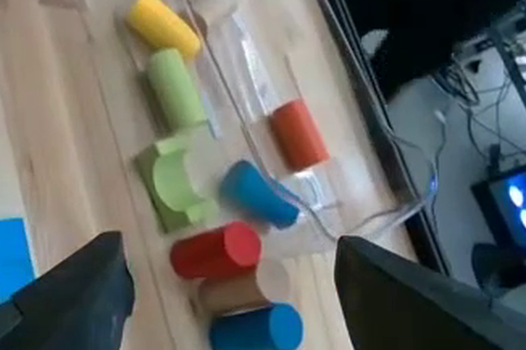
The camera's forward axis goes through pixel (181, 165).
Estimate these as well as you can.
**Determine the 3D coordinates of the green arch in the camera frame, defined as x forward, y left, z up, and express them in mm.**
(372, 11, -9)

